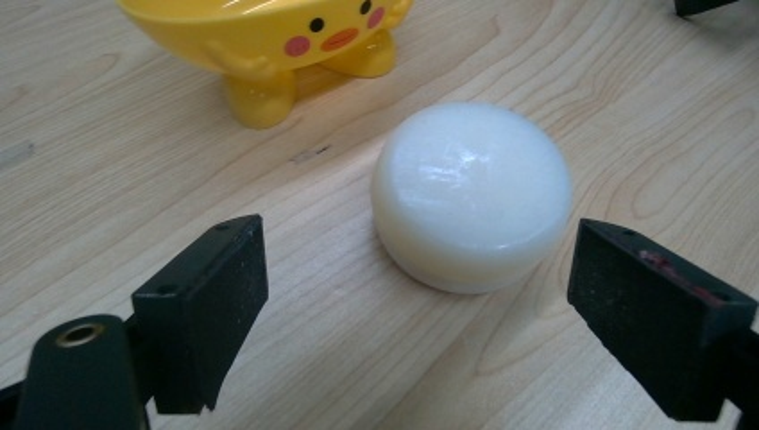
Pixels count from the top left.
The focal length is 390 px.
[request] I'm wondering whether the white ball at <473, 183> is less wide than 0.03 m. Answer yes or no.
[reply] No.
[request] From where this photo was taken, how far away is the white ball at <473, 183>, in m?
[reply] Around 0.122 m.
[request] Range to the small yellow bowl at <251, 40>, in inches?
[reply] Around 5.2 in.
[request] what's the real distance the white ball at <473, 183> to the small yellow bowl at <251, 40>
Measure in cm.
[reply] Around 8.9 cm.
